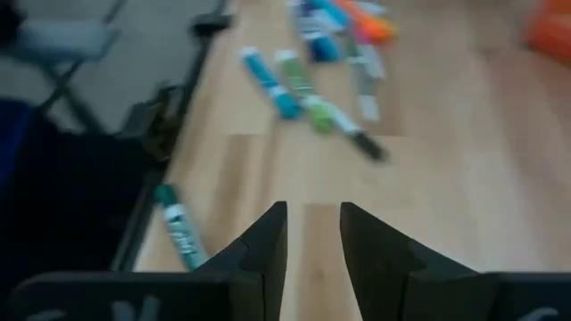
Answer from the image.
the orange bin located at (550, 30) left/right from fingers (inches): right by 9.9
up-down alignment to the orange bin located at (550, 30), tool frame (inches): up by 3.0
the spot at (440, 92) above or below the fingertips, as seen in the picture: above
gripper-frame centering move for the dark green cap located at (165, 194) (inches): left by 4.7 / down by 2.5
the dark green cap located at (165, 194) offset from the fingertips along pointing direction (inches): 5.4
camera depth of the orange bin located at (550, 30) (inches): 11.3
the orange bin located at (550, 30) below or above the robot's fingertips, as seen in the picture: above
